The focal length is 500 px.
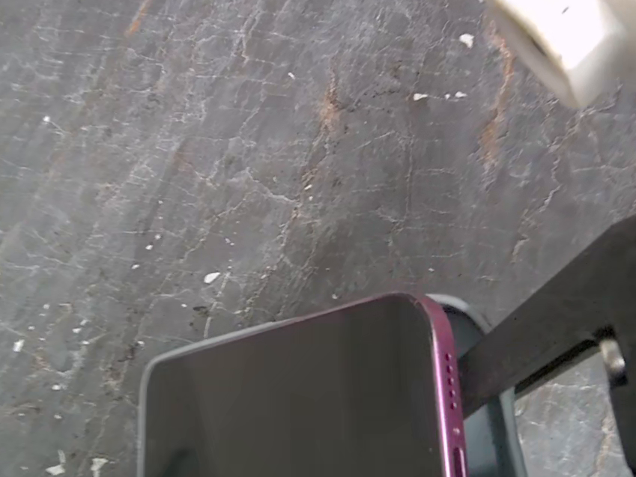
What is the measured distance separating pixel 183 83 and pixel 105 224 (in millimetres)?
103

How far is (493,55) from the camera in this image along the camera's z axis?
0.311m

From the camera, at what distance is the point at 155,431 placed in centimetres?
16.7

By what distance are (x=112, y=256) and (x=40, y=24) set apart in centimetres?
20.5

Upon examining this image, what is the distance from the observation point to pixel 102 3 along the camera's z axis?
0.411 m

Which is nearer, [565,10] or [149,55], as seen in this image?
[565,10]

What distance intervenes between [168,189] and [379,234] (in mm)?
138

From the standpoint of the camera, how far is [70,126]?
370 mm

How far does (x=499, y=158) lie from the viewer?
0.283 meters

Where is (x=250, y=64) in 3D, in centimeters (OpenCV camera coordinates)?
(-4.3, -10.7, 35.4)

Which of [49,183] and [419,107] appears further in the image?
[49,183]

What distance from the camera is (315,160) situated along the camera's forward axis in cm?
31.2

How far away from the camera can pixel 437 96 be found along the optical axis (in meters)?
0.309

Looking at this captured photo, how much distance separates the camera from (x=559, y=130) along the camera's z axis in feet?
0.920

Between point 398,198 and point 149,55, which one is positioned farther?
point 149,55

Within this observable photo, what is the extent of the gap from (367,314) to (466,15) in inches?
10.68

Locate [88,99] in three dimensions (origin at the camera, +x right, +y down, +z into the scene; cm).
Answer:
(-15.7, -8.7, 37.6)
